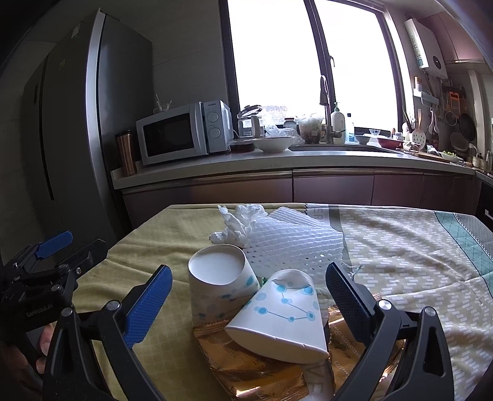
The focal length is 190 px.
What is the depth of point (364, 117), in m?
1.11
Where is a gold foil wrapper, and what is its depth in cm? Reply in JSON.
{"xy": [249, 376], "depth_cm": 11.6}
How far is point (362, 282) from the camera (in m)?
0.20
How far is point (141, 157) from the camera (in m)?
0.84
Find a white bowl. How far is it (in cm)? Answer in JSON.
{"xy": [269, 145], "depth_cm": 73.3}
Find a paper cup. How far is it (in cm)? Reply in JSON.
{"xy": [223, 282], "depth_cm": 14.3}
